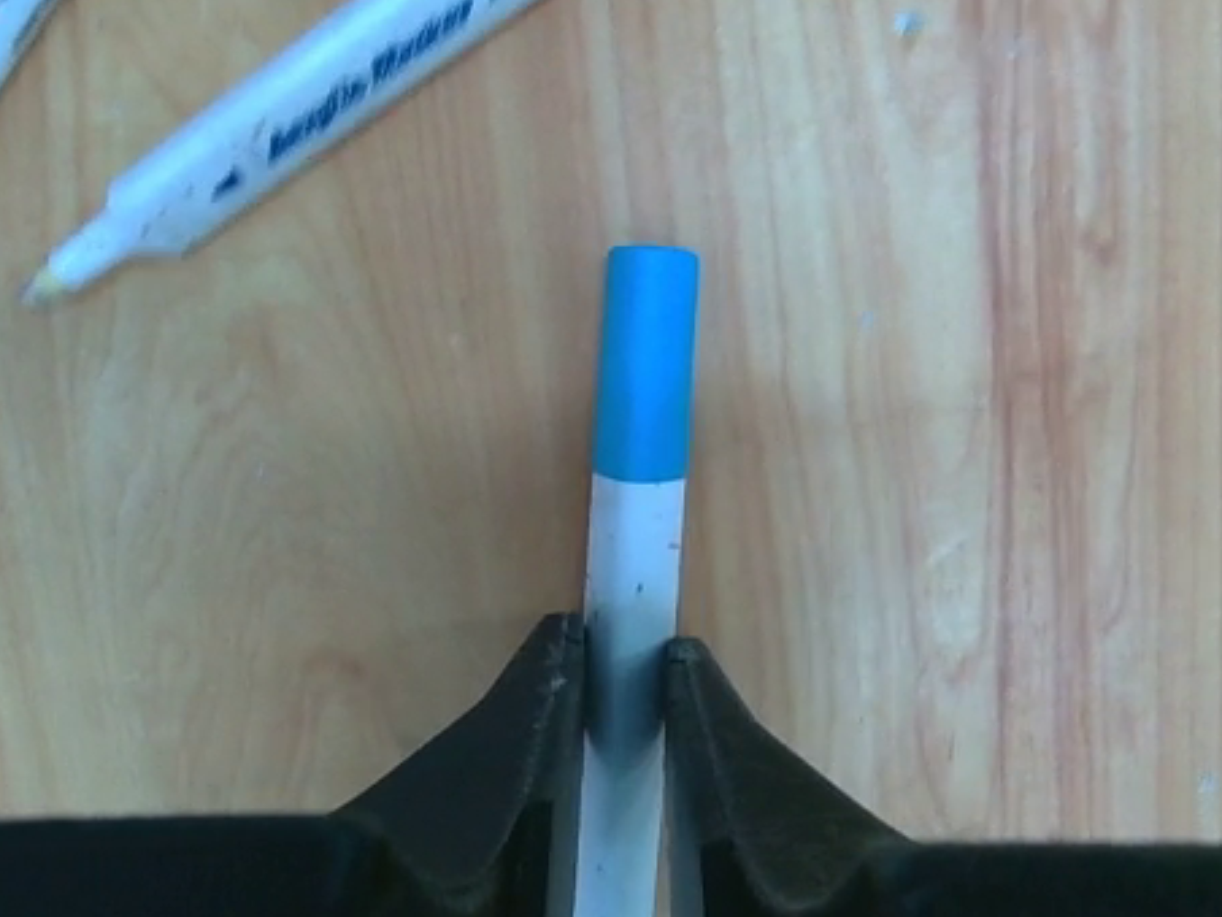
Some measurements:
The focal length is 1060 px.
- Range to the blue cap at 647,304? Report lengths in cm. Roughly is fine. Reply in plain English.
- The depth of the blue cap at 647,304 is 13cm.
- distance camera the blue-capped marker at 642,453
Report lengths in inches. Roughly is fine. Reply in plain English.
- The range from the camera to the blue-capped marker at 642,453 is 5in.
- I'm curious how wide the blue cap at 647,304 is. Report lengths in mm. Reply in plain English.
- The blue cap at 647,304 measures 12mm across.
